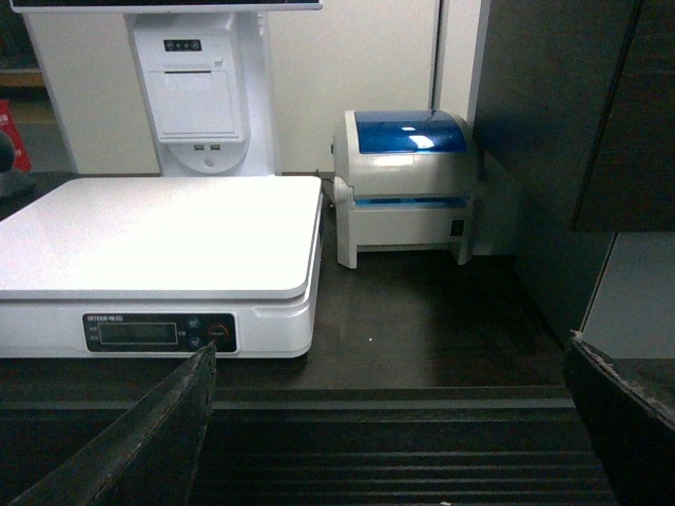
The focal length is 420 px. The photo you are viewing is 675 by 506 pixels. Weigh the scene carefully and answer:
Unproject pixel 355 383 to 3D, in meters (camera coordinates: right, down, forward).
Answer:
(0.010, 0.106, 0.376)

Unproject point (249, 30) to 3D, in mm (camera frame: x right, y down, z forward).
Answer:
(-126, -311, 566)

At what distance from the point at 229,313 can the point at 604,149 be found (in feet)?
0.95

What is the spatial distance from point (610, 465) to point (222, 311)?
1.022ft

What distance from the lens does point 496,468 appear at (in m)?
0.46

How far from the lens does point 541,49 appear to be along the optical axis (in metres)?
0.31

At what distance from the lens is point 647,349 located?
0.39 m

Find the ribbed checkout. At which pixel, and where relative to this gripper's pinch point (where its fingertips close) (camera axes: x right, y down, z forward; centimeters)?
(423, 316), offset (7.6, 3.5, 35.5)

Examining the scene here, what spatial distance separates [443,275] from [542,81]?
263 millimetres

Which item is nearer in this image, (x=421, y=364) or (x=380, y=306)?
(x=421, y=364)

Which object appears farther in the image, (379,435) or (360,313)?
(360,313)

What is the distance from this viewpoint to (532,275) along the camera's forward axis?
478 mm

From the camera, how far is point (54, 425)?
0.38m

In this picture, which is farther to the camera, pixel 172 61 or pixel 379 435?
pixel 172 61

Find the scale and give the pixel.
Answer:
(158, 232)

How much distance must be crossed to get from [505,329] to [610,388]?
1.221ft

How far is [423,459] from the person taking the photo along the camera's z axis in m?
0.46

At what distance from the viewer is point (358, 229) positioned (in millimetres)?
513

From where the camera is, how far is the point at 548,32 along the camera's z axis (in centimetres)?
30.0
